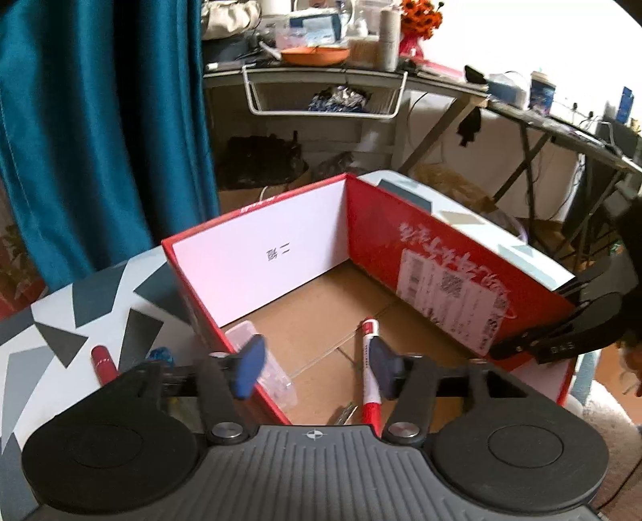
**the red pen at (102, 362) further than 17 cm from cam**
Yes.

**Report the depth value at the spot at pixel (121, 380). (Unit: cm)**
Approximately 7.1 cm.

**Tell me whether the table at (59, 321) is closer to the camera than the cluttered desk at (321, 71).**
Yes.

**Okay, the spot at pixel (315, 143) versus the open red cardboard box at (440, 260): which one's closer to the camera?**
The open red cardboard box at (440, 260).

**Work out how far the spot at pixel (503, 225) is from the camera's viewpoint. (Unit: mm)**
Approximately 935 mm.

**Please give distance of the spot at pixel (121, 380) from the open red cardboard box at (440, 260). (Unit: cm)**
Approximately 29.0 cm.

